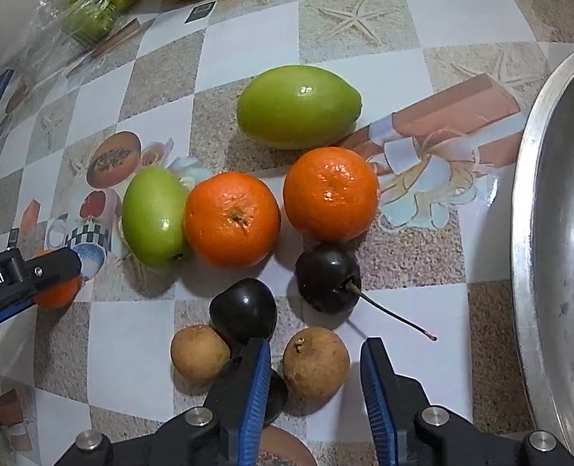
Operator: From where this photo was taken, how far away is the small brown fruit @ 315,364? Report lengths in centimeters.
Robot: 11.9
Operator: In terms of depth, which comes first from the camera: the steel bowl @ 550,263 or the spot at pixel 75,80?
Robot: steel bowl @ 550,263
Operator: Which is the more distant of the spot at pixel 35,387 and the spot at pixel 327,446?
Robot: spot at pixel 35,387
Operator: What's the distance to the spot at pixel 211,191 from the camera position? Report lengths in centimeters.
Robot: 13.8
